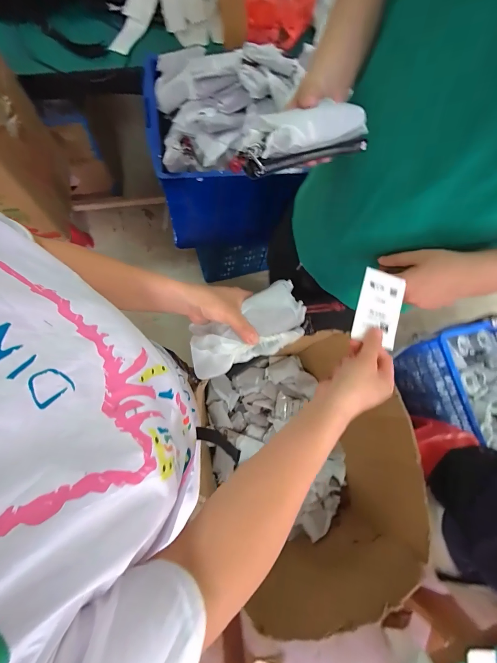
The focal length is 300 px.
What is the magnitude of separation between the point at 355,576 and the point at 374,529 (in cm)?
16.3

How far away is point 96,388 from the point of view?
234 mm

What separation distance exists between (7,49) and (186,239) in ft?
2.290

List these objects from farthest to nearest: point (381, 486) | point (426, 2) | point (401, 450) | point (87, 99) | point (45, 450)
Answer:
point (87, 99)
point (381, 486)
point (401, 450)
point (426, 2)
point (45, 450)

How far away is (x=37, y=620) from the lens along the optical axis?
136 mm

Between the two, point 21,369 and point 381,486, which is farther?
point 381,486

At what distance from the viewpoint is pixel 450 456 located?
2.819 feet

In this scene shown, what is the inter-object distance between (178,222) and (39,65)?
55.6cm

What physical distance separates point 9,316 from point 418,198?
502 mm

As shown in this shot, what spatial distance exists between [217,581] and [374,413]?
0.767m

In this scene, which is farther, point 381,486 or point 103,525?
point 381,486

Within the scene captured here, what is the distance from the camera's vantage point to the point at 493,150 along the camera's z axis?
34.5cm

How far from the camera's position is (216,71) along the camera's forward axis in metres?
0.720

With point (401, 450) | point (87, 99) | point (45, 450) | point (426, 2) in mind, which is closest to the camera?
point (45, 450)

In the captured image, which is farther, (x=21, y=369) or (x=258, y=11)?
(x=258, y=11)

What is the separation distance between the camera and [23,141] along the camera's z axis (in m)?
0.708

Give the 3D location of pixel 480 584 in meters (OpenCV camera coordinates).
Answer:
(0.550, 0.601, 0.703)

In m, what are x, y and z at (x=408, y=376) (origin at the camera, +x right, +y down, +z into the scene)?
(0.733, 0.207, 1.355)

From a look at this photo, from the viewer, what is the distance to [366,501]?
0.998 m

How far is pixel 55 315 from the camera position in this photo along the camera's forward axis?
0.232m

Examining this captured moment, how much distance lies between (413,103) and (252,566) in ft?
2.266

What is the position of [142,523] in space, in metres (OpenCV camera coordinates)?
(-0.077, 0.139, 0.215)

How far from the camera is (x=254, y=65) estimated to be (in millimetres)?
729
